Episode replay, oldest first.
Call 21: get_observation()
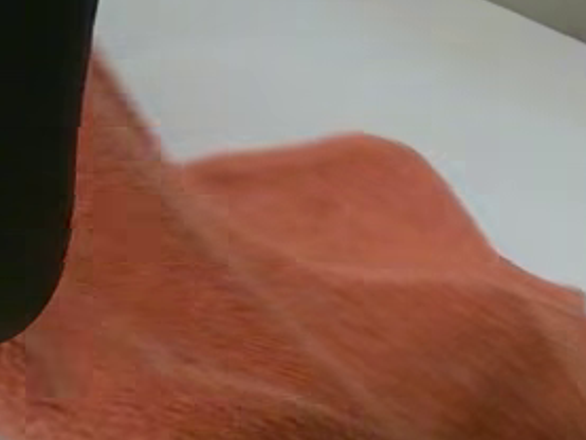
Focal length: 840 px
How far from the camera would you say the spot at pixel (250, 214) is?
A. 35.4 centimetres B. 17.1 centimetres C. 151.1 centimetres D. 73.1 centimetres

A

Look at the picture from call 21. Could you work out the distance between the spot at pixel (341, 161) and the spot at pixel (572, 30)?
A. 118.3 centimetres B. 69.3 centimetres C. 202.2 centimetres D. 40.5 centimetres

D

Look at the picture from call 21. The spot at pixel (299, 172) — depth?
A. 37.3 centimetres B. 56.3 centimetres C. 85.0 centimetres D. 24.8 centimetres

A

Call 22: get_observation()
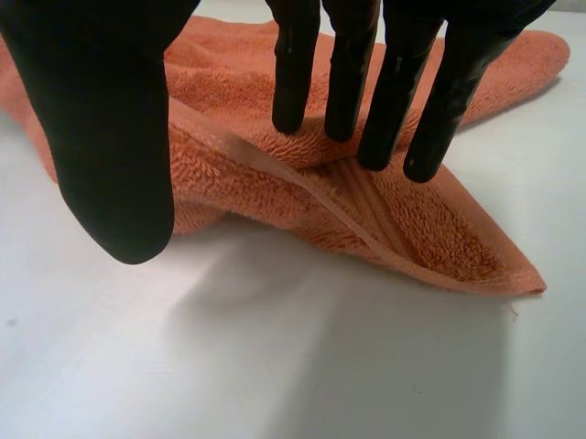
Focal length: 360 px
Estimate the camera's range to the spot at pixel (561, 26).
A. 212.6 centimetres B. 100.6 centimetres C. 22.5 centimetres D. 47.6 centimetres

D

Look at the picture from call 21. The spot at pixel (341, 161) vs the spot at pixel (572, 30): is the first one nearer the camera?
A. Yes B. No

A

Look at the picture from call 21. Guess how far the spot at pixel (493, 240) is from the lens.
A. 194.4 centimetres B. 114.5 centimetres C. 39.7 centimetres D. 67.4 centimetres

C

